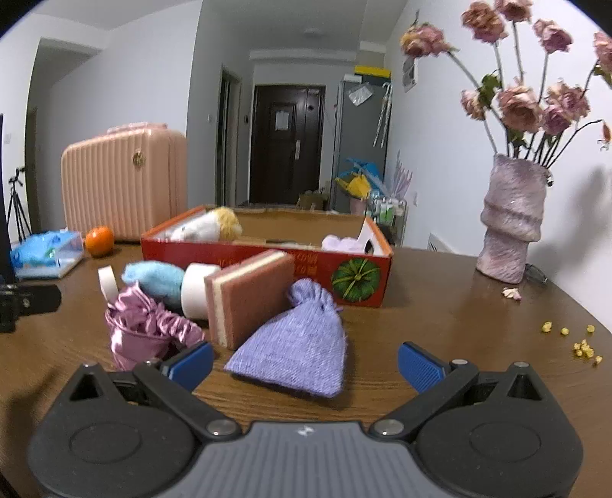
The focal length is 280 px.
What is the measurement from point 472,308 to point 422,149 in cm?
158.5

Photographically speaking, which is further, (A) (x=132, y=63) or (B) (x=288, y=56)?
(B) (x=288, y=56)

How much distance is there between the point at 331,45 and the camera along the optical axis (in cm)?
314.6

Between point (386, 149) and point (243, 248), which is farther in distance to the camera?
point (386, 149)

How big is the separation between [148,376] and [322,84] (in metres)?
4.921

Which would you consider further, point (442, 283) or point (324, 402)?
point (442, 283)

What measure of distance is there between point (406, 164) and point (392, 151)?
1.818 ft

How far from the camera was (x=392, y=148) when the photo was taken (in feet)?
7.986

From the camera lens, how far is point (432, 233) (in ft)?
4.558

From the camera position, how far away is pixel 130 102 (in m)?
2.145

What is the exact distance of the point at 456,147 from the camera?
1101 millimetres

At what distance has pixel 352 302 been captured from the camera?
0.348 m

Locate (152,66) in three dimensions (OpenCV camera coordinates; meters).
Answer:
(-1.578, -2.144, 1.989)

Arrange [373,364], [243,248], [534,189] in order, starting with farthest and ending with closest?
1. [534,189]
2. [243,248]
3. [373,364]

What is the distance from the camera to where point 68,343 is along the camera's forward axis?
22.4 cm

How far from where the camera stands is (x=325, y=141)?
4.297 meters

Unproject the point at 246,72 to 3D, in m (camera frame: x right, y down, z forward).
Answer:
(-0.931, -3.160, 3.524)

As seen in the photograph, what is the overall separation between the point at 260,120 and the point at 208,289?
4780 millimetres

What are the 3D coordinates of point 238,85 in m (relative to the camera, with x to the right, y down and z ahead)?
(-0.980, -2.732, 3.334)

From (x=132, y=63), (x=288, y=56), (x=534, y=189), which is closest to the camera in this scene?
(x=534, y=189)

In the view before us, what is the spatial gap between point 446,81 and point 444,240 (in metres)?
0.871

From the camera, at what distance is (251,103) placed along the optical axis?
13.199ft

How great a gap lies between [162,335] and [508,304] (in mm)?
481
